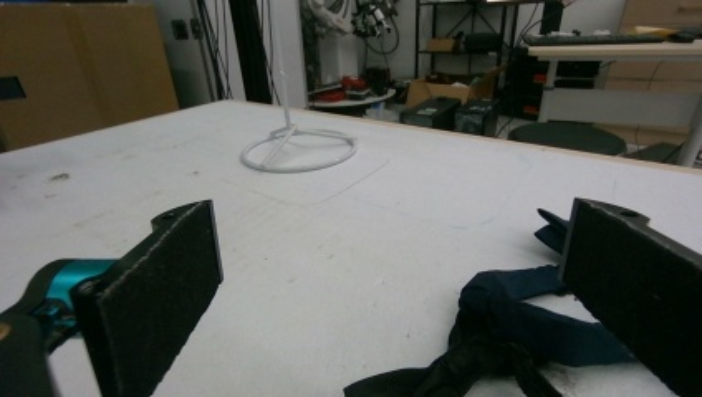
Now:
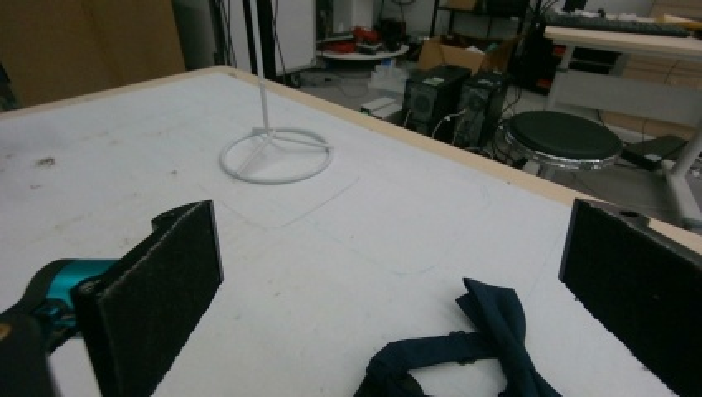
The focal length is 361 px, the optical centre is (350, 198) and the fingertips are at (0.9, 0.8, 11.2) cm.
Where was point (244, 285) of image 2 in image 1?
[292, 252]
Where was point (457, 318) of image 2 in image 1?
[538, 257]
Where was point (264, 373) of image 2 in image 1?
[335, 326]
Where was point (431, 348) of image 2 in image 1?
[524, 278]
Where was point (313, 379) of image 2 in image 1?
[395, 326]
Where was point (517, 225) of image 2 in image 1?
[568, 178]
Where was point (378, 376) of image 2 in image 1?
[476, 303]
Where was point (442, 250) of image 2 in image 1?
[498, 204]
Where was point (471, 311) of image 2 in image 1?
[553, 242]
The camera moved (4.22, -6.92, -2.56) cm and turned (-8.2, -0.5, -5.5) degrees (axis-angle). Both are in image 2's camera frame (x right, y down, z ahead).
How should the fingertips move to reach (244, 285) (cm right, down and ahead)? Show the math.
In image 1: (292, 252)
Lens distortion: small
With the camera's turn undone = (292, 252) rotated by (8.2, 0.5, 5.5) degrees = (293, 194)
Disparity in y = 194 - 285 = -91 px
Pixels from centre = 194 - 198 = -4 px
Depth = (focal length × move down - pixels from centre × move ahead) / disparity = (361 × (-6.92) - (-4) × (-2.56)) / (-91) = (-2498.12 - 10.24) / (-91) = -2508.36 / (-91) = 27.6 cm
Right of the camera = (x - centre x) × depth / focal length = (244 - 350) × 27.6 / 361 = -8.1 cm
Down from the camera = (y - centre y) × depth / focal length = (285 - 198) × 27.6 / 361 = 6.7 cm
From the fingertips = (right, down, depth) - fingertips = (-8.1, 6.7, 27.6) - (0.9, 0.8, 11.2) = (-9.0, 5.9, 16.4) cm
If I closed now, would that point be between the fingertips? no
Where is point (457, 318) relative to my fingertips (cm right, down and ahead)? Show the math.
In image 1: (538, 257)
Lens distortion: small
With the camera's turn undone = (538, 257) rotated by (8.2, 0.5, 5.5) degrees = (535, 223)
Disparity in y = 223 - 318 = -95 px
Pixels from centre = 223 - 198 = 25 px
Depth = (focal length × move down - pixels from centre × move ahead) / disparity = (361 × (-6.92) - 25 × (-2.56)) / (-95) = (-2498.12 - (-64)) / (-95) = -2434.12 / (-95) = 25.6 cm
Right of the camera = (x - centre x) × depth / focal length = (457 - 350) × 25.6 / 361 = 7.6 cm
Down from the camera = (y - centre y) × depth / focal length = (318 - 198) × 25.6 / 361 = 8.5 cm
From the fingertips = (right, down, depth) - fingertips = (7.6, 8.5, 25.6) - (0.9, 0.8, 11.2) = (6.7, 7.7, 14.4) cm
If I closed now, would that point be between the fingertips? no
